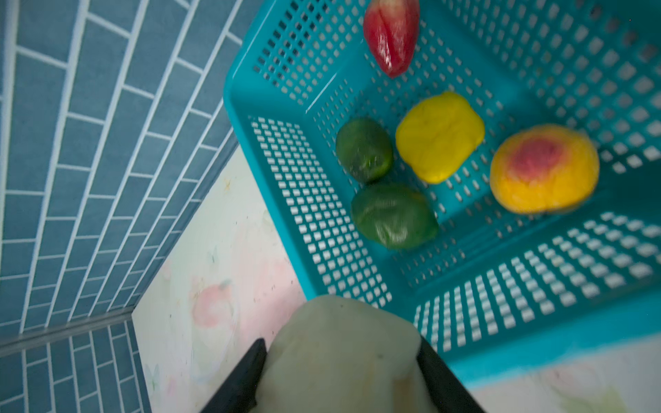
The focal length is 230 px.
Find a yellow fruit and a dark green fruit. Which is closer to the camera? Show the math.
Yellow fruit: pixel (439, 135), depth ≈ 18.7 cm
Dark green fruit: pixel (391, 211), depth ≈ 20.8 cm
Depths: 18.7 < 20.8
Answer: yellow fruit
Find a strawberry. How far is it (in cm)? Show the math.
Pixel: (391, 28)
Edges: (365, 38), (417, 38)
Size in the image = 417 - 365 = 52 px
Physical size ≈ 5.3 cm
Depth = focal length · physical size / size in the image = 230 · 5.3 / 52 = 23.4 cm
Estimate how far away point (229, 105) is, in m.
0.272
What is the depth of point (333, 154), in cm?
31.8
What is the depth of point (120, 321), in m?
0.761
